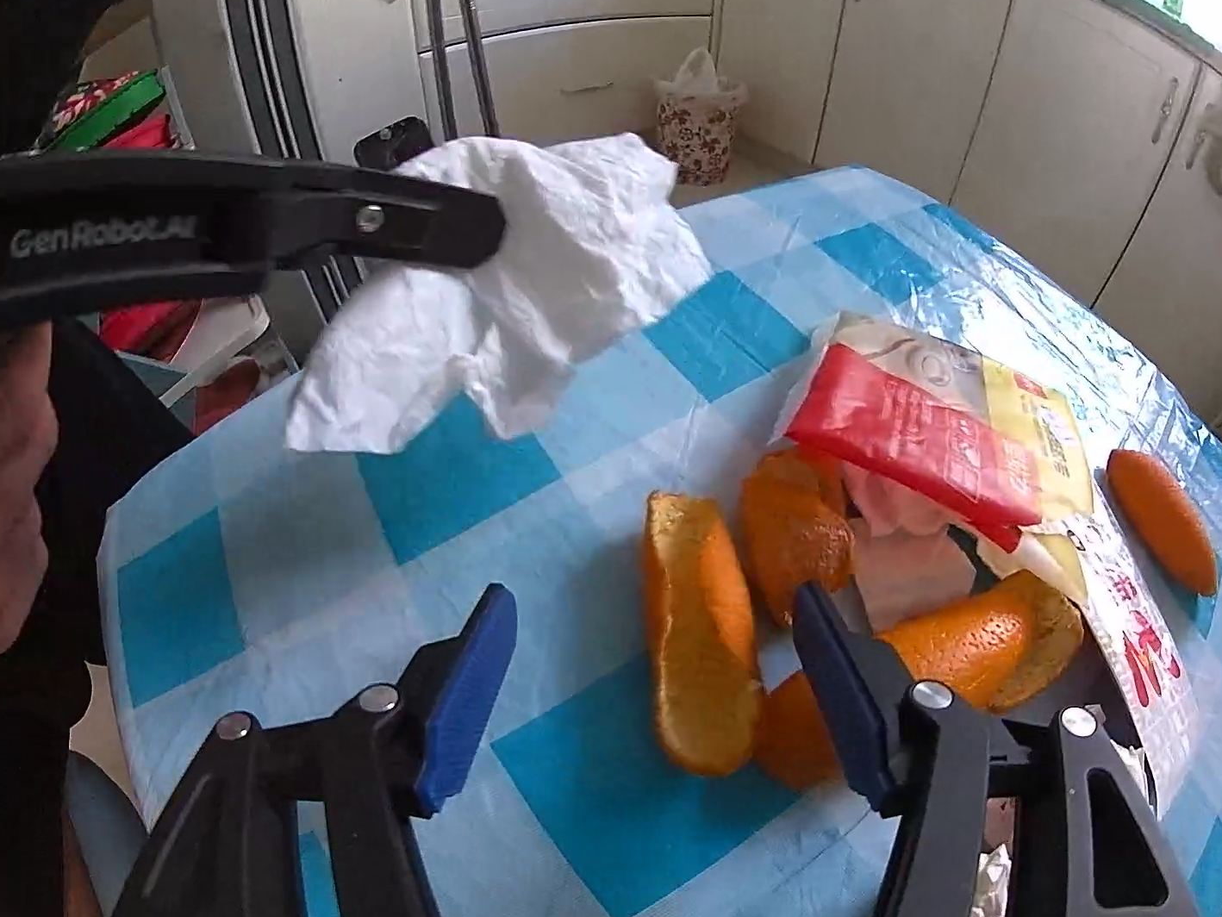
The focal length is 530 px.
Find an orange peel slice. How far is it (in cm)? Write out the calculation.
Location: (699, 644)
Edge pixels: (646, 638), (756, 627)
Apparent span = √((756 - 646)² + (638 - 627)²) = 111 px
Actual span ≈ 2.5 cm
Depth = focal length × actual span / apparent span = 530 × 2.5 / 111 = 11.9 cm
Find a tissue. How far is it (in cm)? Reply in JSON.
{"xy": [535, 282], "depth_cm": 11.9}
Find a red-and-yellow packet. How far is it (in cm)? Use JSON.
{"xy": [940, 437], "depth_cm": 13.6}
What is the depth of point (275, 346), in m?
0.482
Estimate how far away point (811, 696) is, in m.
0.106
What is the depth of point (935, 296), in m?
0.230
